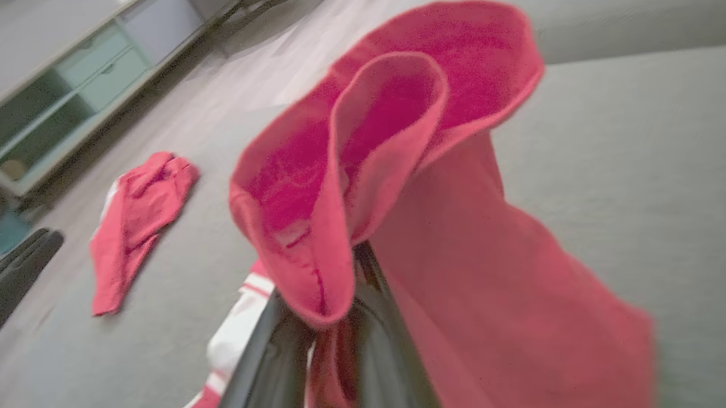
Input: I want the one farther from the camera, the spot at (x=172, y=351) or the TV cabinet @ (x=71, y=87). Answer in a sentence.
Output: Of the spot at (x=172, y=351) and the TV cabinet @ (x=71, y=87), the one with the larger depth is the TV cabinet @ (x=71, y=87).
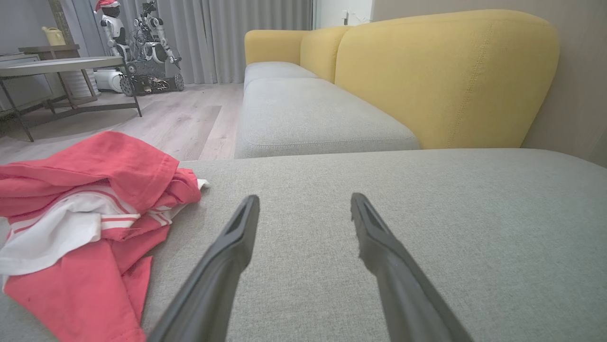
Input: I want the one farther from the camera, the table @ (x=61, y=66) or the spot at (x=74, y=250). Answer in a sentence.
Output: Of the table @ (x=61, y=66) and the spot at (x=74, y=250), the one with the larger depth is the table @ (x=61, y=66).
